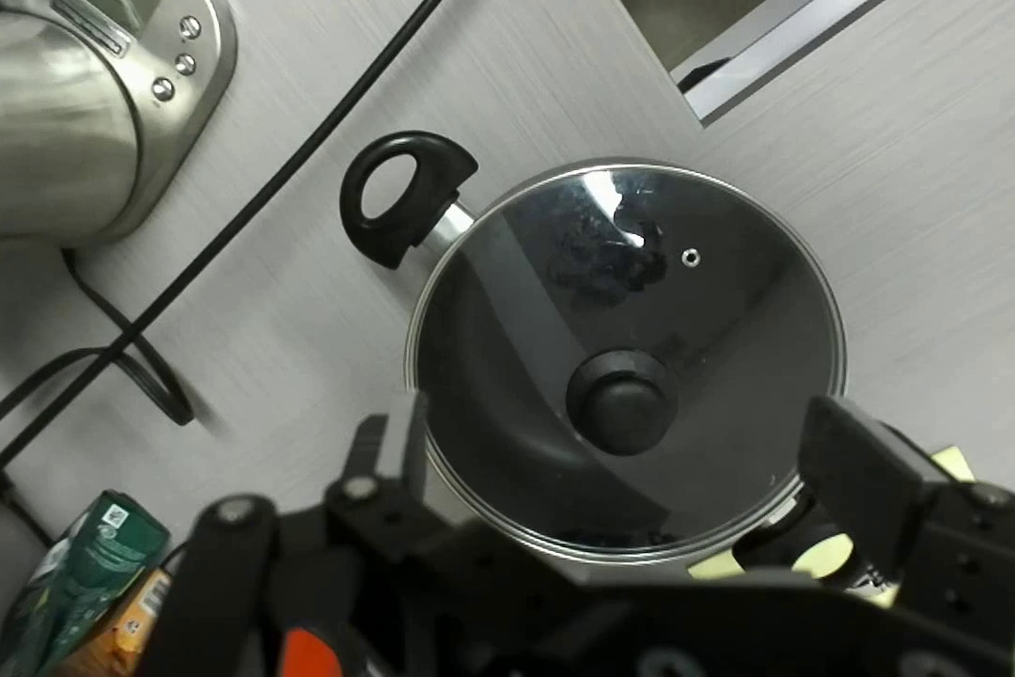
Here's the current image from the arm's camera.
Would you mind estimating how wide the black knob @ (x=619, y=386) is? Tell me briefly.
To grasp the black knob @ (x=619, y=386), the gripper must open about 56 millimetres.
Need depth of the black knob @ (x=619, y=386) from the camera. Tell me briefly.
The z-distance from the camera to the black knob @ (x=619, y=386) is 356 millimetres.
